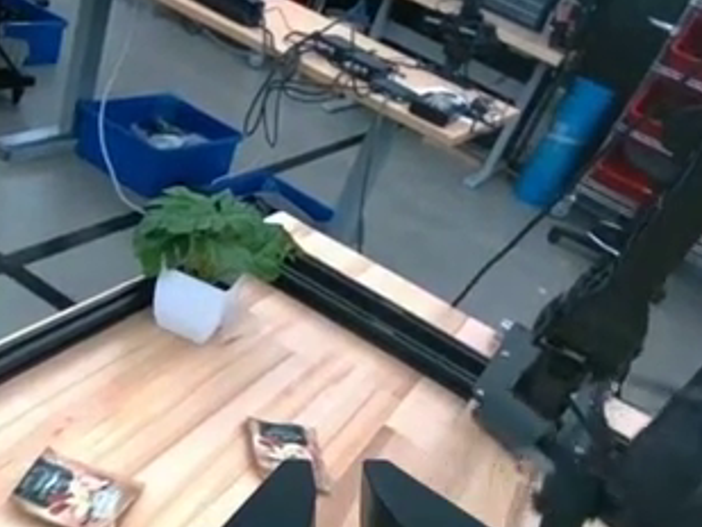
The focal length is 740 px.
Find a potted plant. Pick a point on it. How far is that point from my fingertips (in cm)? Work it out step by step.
Where the fingertips would meet: pixel (340, 498), depth ≈ 11.0 cm
Potted plant: pixel (207, 241), depth ≈ 62.5 cm
Forward = object depth - fingertip depth = 62.5 - 11.0 = 51.5 cm
Right of the fingertips ≈ -6.4 cm
Down from the fingertips ≈ -12.8 cm
Straight-line distance = sqrt(forward^2 + right^2 + down^2) = sqrt(51.5^2 + (-6.4)^2 + (-12.8)^2) = 53.5 cm
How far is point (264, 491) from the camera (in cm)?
9.3
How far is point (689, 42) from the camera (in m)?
3.755
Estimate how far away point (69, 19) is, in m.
3.538
